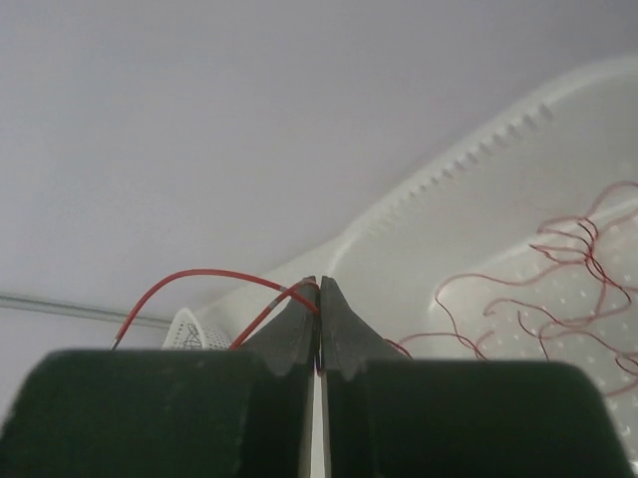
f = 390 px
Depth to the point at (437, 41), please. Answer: 33.7 centimeters
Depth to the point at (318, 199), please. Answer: 56.2 centimeters
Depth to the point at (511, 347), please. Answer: 37.3 centimeters
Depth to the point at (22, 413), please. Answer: 3.1 centimeters
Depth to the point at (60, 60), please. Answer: 33.5 centimeters
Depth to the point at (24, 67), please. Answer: 34.1 centimeters
